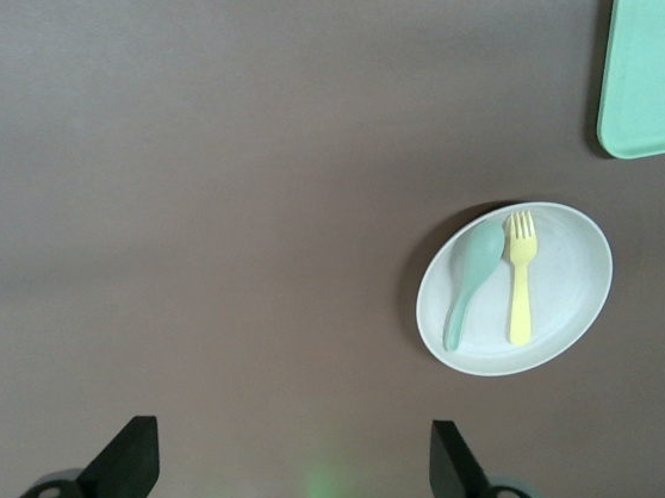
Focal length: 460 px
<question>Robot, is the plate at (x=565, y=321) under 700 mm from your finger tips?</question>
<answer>yes</answer>
